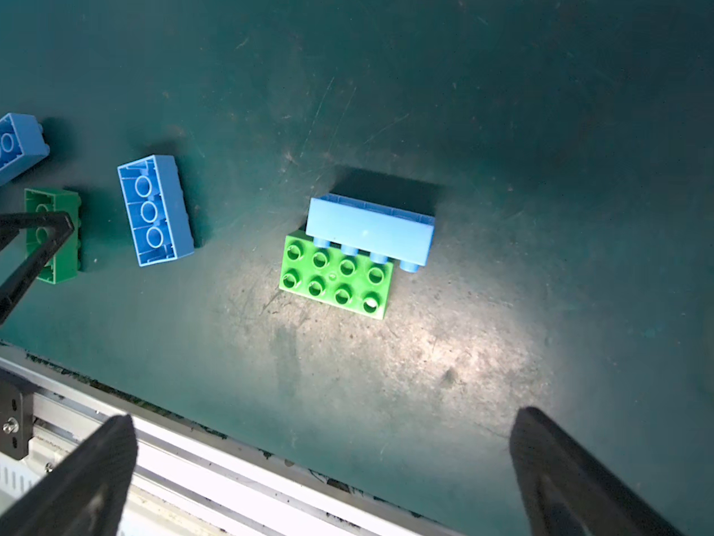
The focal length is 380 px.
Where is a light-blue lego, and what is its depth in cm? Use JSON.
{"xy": [392, 232], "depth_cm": 18.7}
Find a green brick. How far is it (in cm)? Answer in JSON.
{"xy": [324, 275], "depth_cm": 21.4}
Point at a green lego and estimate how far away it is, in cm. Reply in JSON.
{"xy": [42, 199], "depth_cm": 28.3}
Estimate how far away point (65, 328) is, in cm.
31.3
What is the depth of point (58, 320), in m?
0.31
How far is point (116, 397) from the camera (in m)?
0.30
